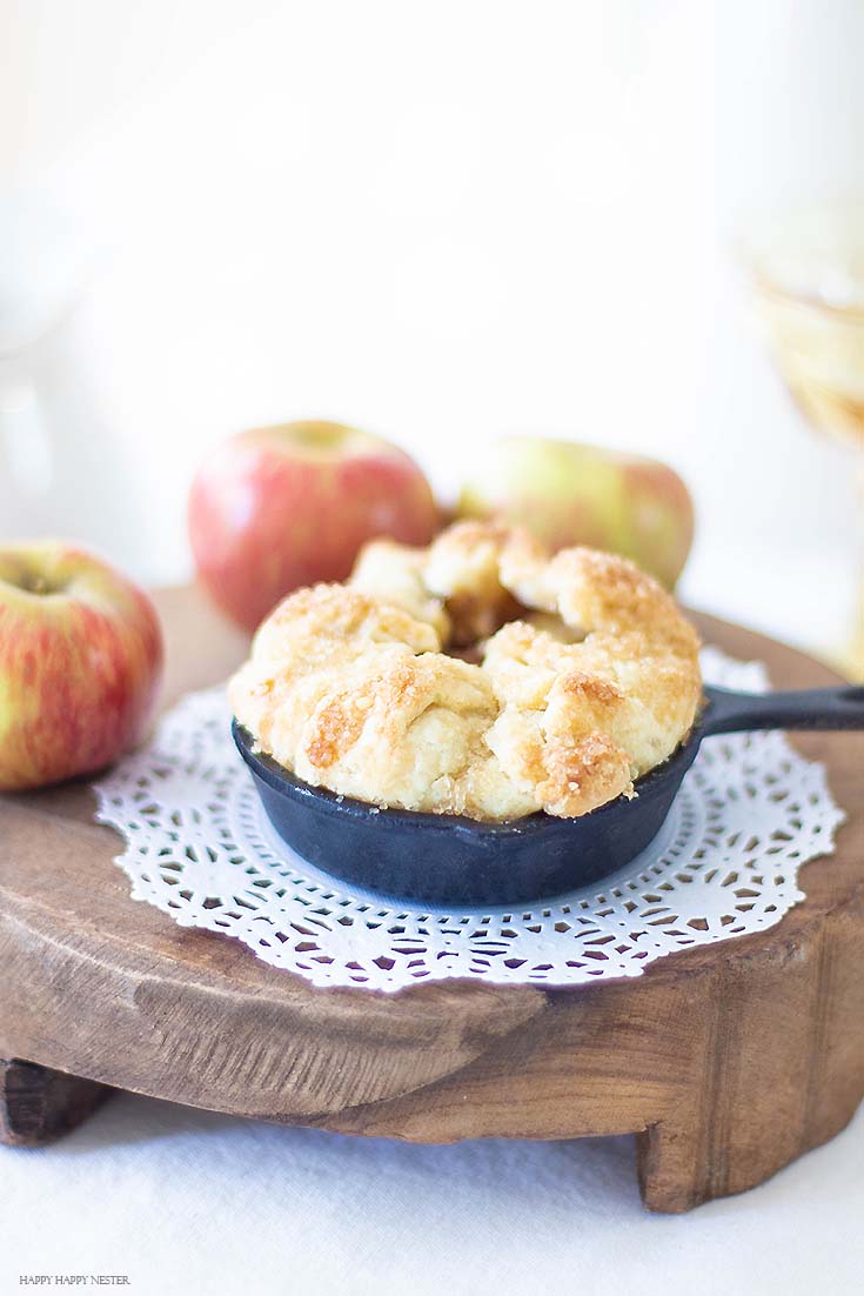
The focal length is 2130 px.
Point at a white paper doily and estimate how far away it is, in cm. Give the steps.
Position in the image: (412, 944)
Endpoints: (122, 862), (826, 852)
Apparent span = √((826 − 122)² + (862 − 852)²) = 704 px
Actual span ≈ 18.7 cm
Depth = focal length × actual span / apparent span = 2130 × 18.7 / 704 = 56.6 cm
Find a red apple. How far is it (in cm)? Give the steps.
Position in the image: (300, 510)
Endpoints: (193, 549), (419, 469)
Apparent span = √((419 − 193)² + (549 − 469)²) = 240 px
Actual span ≈ 8.2 cm
Depth = focal length × actual span / apparent span = 2130 × 8.2 / 240 = 72.8 cm
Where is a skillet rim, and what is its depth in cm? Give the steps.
Position in the image: (453, 823)
Endpoints: (258, 776), (677, 788)
Apparent span = √((677 − 258)² + (788 − 776)²) = 419 px
Actual span ≈ 10.6 cm
Depth = focal length × actual span / apparent span = 2130 × 10.6 / 419 = 53.9 cm
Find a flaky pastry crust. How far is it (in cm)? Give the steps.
Position in the image: (490, 713)
Endpoints: (229, 686), (696, 670)
Apparent span = √((696 − 229)² + (686 − 670)²) = 467 px
Actual span ≈ 12.2 cm
Depth = focal length × actual span / apparent span = 2130 × 12.2 / 467 = 55.6 cm
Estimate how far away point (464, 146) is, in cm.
99.5
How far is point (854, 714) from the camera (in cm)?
58.5
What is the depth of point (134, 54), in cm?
94.4
